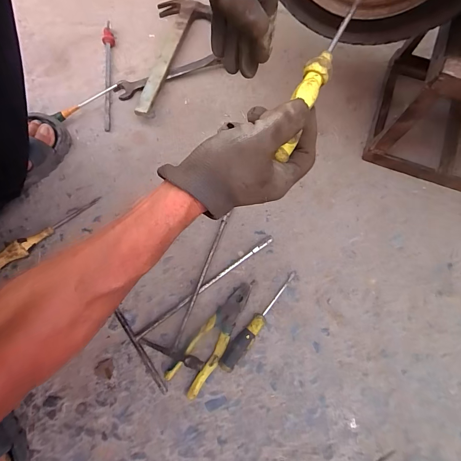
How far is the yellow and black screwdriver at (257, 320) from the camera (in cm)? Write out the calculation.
Opposite edges: (291, 272), (225, 371)
Actual span across the view ≈ 19.4 cm
Apparent span = √((291 - 225)² + (371 - 272)²) = 119 px
Focal length ≈ 290 px
Depth = focal length × actual span / apparent span = 290 × 19.4 / 119 = 47.3 cm
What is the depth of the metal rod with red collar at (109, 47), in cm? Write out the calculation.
Opposite edges: (108, 21), (108, 132)
Actual span across the view ≈ 23.6 cm
Apparent span = 132 - 21 = 111 px
Depth = focal length × actual span / apparent span = 290 × 23.6 / 111 = 61.7 cm
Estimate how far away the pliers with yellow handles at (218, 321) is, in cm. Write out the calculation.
Opposite edges: (246, 282), (168, 380)
Actual span across the view ≈ 20.3 cm
Apparent span = √((246 - 168)² + (380 - 282)²) = 125 px
Depth = focal length × actual span / apparent span = 290 × 20.3 / 125 = 47.1 cm
